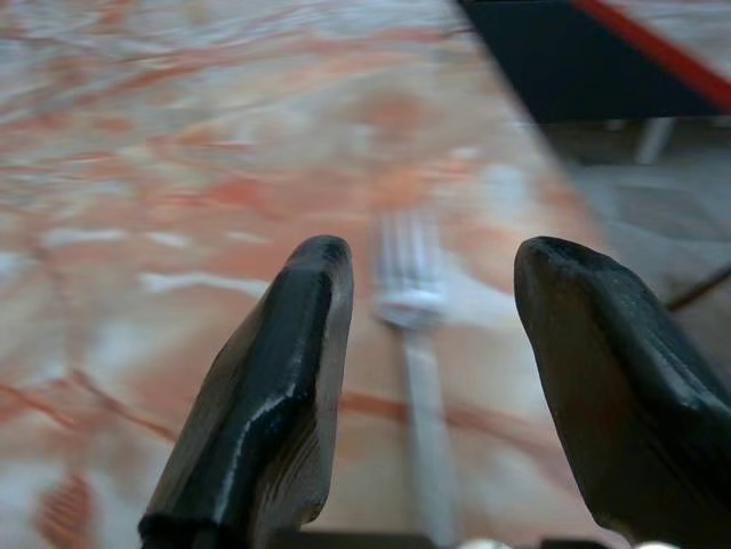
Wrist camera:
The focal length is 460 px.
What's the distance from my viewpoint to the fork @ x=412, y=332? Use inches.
about 6.1 in
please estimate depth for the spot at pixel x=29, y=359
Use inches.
about 6.1 in
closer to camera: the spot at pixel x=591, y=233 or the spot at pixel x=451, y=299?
the spot at pixel x=451, y=299
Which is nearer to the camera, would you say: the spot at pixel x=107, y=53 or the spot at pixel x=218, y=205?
the spot at pixel x=218, y=205
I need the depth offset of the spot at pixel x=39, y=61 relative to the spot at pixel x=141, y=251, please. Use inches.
about 8.4 in
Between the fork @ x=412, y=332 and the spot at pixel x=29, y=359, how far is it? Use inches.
about 5.1 in
